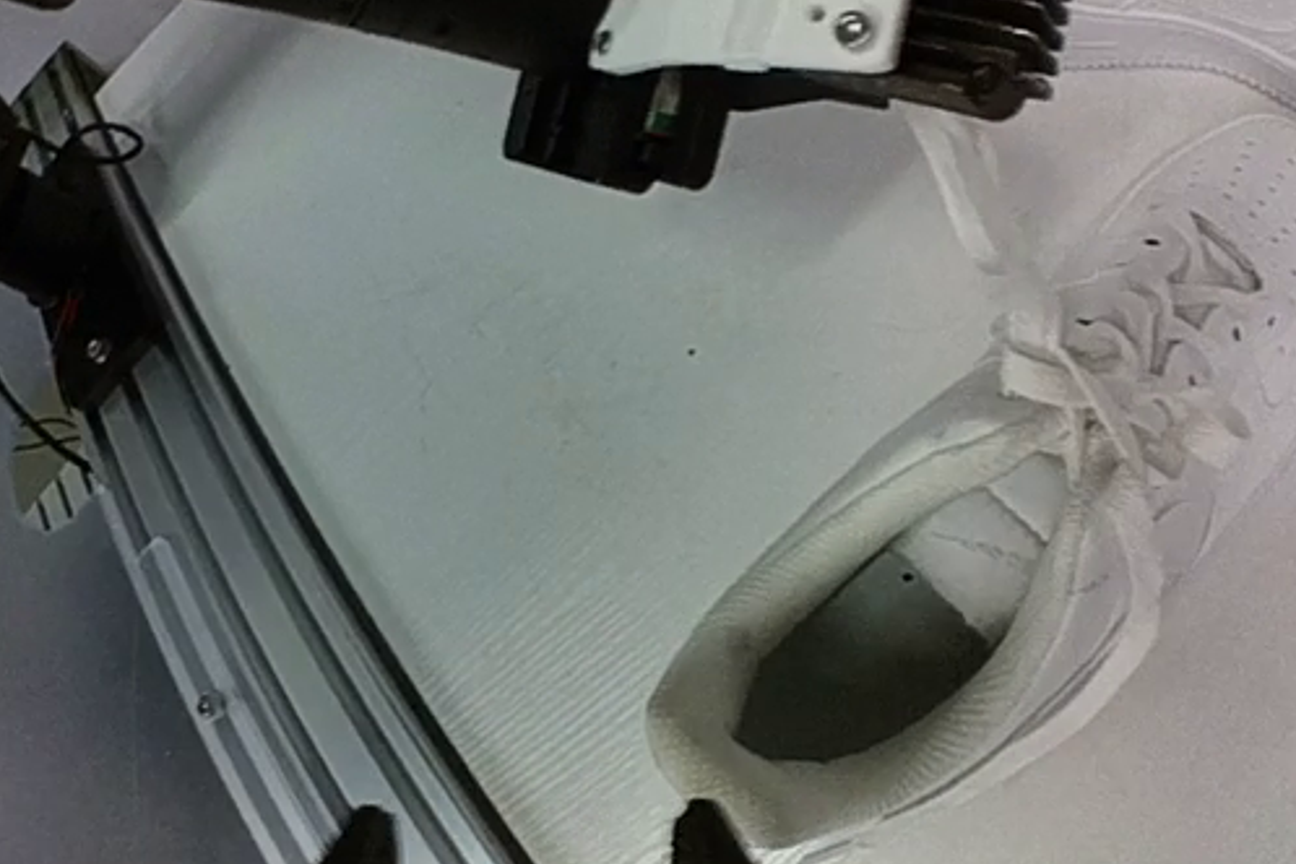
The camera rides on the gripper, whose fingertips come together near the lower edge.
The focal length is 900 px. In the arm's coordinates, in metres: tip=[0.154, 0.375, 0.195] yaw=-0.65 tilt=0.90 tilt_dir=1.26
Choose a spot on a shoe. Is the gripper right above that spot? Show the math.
Shoe: at (940, 623)
Where the gripper would land: (709, 780)
Error right in the image ≈ 0.050 m
Error up in the image ≈ 0.032 m
Image right, in the arm's axes = (cos(yaw), sin(yaw)) = (cos(-0.65), sin(-0.65)) = (0.796, -0.605)
Image up, in the arm's axes = (-sin(yaw), cos(yaw)) = (0.605, 0.796)
Move = error right * image right + error up * image up = 0.050 * (0.796, -0.605) + 0.032 * (0.605, 0.796) = (0.059, -0.005) m
Goal = tip + move = (0.154, 0.375) + (0.059, -0.005) = (0.213, 0.370) m
Distance to move = sqrt(0.059^2 + (-0.005)^2) = 0.059 m
Lined up (within 0.02 m)? 0.059 >= 0.02, so no
